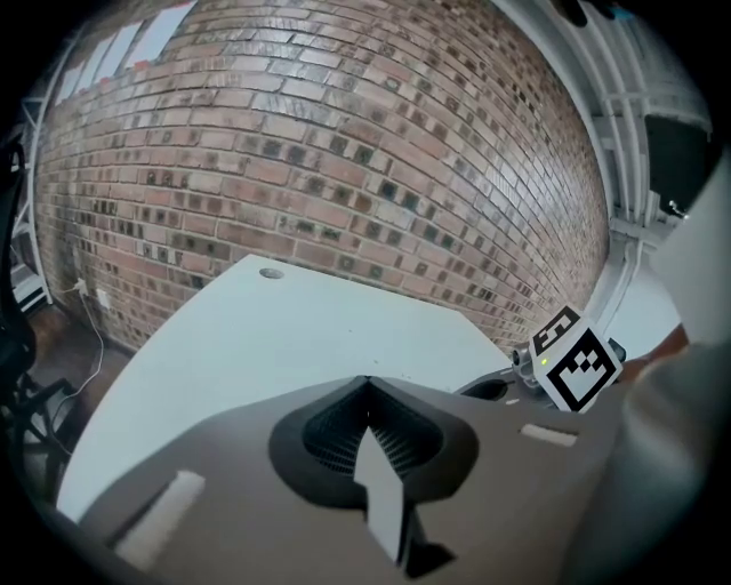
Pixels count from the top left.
Which one's nearer, the point at 331,273 or the point at 254,395?

The point at 254,395.

The point at 482,296 nearer to the lens than the point at 375,354? Write 1 for yes and 0 for no.

0

Report the depth value at the point at 250,379.

15.2 centimetres.

